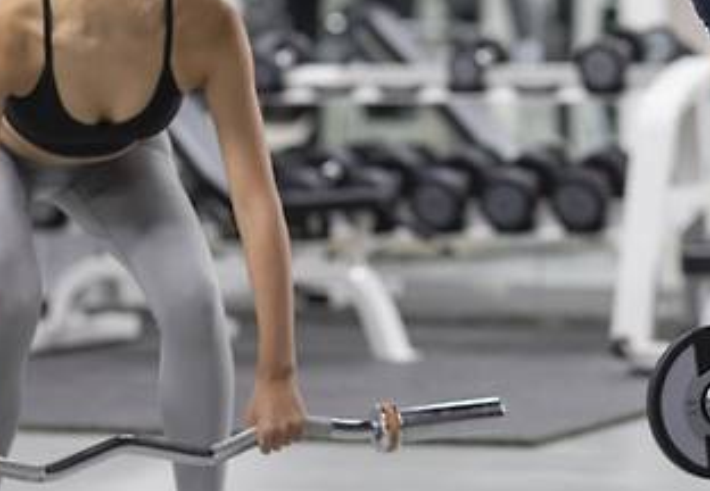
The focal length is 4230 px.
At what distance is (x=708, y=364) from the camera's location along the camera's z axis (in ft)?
15.2

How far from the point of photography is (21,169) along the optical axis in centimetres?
512

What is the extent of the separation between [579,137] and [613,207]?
7.32ft

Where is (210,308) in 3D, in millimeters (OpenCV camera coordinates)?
(-170, 74, 4997)

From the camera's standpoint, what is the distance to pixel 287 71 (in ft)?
37.9

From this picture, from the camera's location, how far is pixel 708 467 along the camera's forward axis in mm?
4657

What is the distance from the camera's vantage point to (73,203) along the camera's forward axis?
519 centimetres

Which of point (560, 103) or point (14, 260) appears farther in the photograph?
point (560, 103)

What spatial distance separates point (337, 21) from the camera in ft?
50.7

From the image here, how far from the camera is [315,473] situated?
6.98 m

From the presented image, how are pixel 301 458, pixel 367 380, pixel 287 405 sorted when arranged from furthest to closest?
pixel 367 380
pixel 301 458
pixel 287 405

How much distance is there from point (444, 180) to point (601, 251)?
824 mm

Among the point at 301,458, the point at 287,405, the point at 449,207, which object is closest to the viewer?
the point at 287,405

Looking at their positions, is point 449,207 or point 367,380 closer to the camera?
point 367,380

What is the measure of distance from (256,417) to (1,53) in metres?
0.52

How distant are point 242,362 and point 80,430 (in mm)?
1848

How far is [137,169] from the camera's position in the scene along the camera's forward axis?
5.15 m

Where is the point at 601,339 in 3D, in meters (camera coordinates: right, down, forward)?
(0.62, 0.24, 10.62)

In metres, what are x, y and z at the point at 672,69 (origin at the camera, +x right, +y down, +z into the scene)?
(0.75, -0.42, 10.03)

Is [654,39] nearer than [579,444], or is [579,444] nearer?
[579,444]

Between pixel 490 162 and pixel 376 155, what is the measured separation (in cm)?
35

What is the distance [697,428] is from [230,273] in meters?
7.47

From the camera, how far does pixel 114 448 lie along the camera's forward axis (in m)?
4.64
